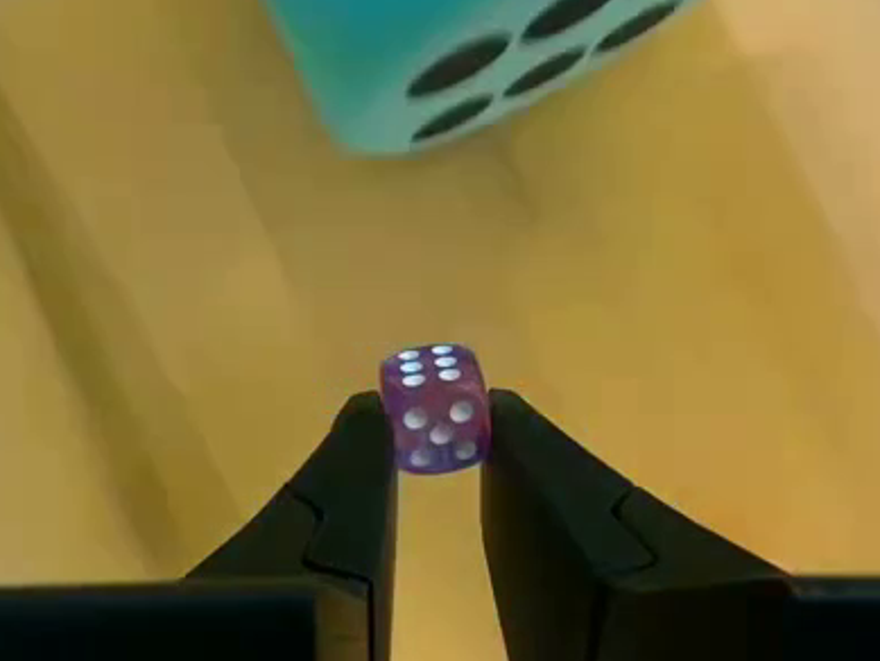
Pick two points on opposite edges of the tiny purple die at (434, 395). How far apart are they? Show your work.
Physical size ≈ 1.8 cm
Endpoints: (424, 347), (451, 471)
Apparent size = sqrt((451 - 424)^2 + (471 - 347)^2) = 127 px
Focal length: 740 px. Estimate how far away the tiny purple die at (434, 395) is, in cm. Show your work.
Depth = focal length * physical size / apparent size = 740 * 1.8 / 127 = 10.5 cm
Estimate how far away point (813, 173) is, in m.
0.164
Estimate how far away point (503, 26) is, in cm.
10.5
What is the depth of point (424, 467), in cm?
10.1
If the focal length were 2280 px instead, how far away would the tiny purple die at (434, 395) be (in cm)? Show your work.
Depth = focal length * physical size / apparent size = 2280 * 1.8 / 127 = 32.3 cm
